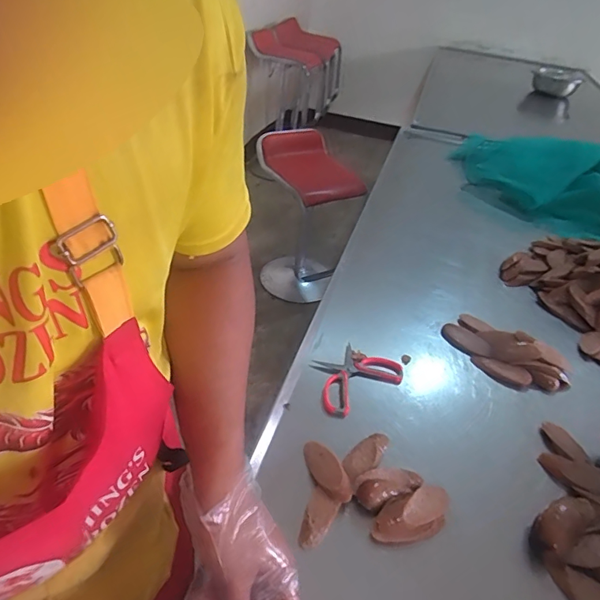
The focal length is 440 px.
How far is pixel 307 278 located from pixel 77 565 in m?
1.720

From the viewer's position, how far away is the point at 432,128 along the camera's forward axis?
1.656 m

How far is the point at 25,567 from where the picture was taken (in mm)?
311

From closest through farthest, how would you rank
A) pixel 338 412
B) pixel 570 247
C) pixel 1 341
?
pixel 1 341 → pixel 338 412 → pixel 570 247

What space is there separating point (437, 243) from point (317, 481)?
0.992 metres

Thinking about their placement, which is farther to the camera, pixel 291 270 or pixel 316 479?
pixel 291 270

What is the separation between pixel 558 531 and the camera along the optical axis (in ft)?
1.802

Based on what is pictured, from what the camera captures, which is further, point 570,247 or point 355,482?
point 570,247

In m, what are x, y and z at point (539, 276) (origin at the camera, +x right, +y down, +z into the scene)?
(0.513, -0.050, 0.945)

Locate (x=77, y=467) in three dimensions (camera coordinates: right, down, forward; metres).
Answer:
(-0.163, 0.122, 0.322)

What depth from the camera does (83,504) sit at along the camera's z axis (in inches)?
13.62

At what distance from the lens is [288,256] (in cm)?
205.9

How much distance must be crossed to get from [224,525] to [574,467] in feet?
1.641

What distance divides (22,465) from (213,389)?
8.05 inches

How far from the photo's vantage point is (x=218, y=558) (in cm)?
40.4

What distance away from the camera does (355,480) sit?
55.7 centimetres

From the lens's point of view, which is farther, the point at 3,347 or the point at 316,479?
the point at 316,479

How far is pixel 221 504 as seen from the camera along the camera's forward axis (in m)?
0.399

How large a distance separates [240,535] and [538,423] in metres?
0.507

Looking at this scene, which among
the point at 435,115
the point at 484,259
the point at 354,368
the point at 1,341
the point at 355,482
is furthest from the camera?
the point at 435,115

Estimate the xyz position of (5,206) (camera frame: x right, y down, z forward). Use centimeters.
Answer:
(-14.2, -4.5, 21.2)

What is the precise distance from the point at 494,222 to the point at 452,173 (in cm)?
36.3

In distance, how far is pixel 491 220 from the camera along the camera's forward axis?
120.0 centimetres
